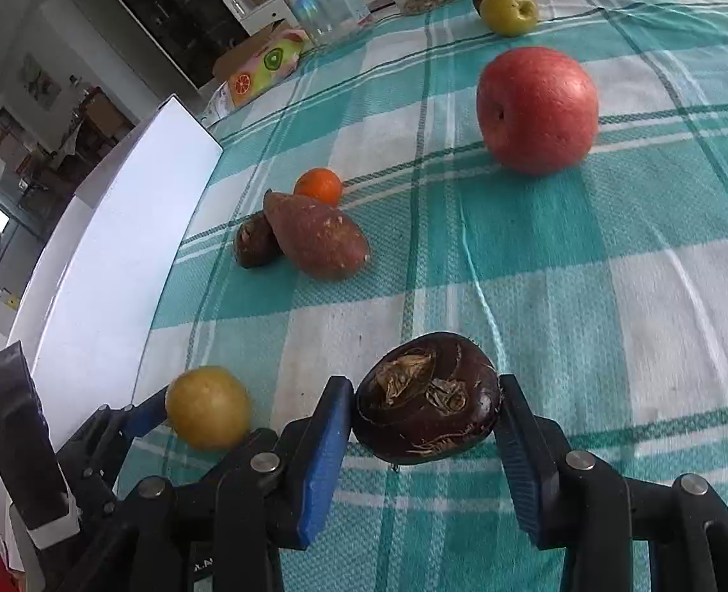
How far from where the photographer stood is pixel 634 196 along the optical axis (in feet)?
0.510

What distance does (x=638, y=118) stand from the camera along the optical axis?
17.2 centimetres

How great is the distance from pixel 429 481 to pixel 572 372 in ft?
0.236

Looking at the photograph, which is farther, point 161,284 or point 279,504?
point 161,284

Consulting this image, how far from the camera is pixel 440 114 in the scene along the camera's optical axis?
26.1 centimetres

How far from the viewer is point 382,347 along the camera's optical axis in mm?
189

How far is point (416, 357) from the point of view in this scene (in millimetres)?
110

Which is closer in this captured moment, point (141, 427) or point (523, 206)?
point (523, 206)

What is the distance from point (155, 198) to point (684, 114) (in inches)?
17.48

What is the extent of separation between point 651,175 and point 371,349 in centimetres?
17.0

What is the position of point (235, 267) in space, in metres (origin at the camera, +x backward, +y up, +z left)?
(-0.294, 0.022, 0.100)

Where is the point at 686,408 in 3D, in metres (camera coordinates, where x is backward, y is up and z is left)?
(-0.104, -0.043, -0.116)

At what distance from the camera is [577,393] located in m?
0.132

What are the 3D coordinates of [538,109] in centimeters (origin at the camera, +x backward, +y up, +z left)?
(-14.6, 8.2, -7.4)

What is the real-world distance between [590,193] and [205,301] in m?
0.274

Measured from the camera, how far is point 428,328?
7.10 inches

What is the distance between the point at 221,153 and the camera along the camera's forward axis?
43.9 centimetres

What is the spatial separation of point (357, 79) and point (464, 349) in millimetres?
349

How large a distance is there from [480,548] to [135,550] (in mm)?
118

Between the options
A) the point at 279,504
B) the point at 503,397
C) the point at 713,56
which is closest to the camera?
the point at 279,504

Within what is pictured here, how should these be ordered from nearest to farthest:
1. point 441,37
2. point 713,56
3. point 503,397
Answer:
1. point 503,397
2. point 713,56
3. point 441,37

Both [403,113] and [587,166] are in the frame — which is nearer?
[587,166]

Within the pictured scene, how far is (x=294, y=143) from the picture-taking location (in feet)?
1.148
